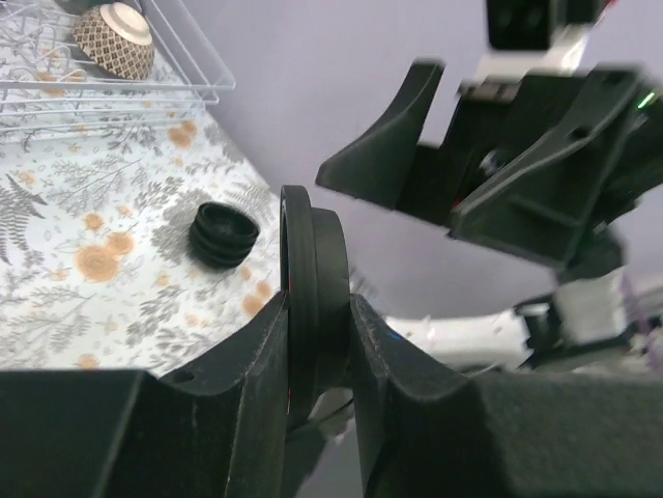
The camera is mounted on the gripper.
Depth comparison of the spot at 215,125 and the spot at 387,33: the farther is the spot at 215,125.
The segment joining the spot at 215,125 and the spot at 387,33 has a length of 340mm.
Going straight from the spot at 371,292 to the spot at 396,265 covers 83mm.
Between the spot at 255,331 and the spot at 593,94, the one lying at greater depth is the spot at 593,94.
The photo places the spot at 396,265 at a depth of 816mm.
